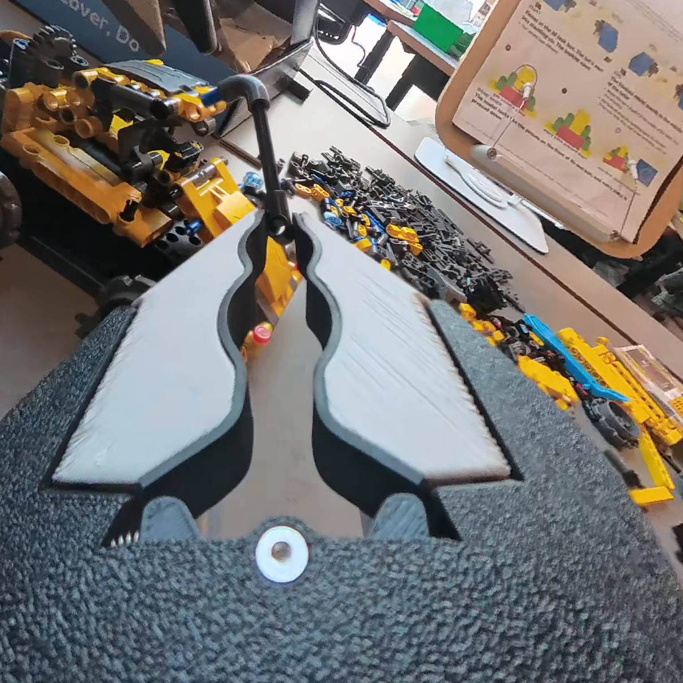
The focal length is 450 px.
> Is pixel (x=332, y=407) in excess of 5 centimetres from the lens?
yes
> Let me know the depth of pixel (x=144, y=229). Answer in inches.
6.9 inches
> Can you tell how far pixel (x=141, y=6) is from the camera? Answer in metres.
0.113 metres
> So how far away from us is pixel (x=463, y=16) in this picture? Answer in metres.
1.818 metres
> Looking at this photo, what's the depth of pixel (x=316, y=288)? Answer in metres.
0.102 metres
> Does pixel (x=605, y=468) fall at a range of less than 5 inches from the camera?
yes
